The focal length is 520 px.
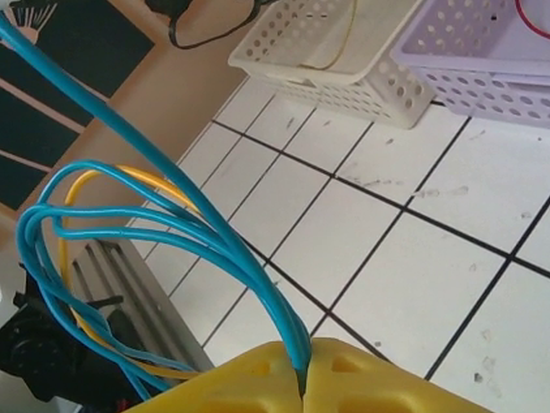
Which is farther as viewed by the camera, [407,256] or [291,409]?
[407,256]

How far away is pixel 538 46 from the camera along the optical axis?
39.5cm

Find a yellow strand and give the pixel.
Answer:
(64, 254)

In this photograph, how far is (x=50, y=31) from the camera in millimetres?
676

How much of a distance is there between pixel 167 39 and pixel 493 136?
0.526 m

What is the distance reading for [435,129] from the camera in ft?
1.402

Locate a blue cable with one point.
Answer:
[201,240]

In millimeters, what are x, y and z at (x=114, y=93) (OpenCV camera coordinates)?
(-230, -163, 737)

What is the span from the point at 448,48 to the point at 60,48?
0.522m

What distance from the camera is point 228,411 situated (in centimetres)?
7.3

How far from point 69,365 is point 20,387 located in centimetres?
29.1

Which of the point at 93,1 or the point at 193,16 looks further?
the point at 193,16

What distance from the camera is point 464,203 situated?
367mm

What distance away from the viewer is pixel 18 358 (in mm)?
424

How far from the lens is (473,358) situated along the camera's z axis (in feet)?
0.995

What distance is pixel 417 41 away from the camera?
0.386 meters

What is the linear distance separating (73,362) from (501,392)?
1.112 feet

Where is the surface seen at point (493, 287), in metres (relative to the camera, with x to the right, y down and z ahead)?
(0.136, 0.050, 0.319)

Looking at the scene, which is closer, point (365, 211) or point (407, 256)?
point (407, 256)
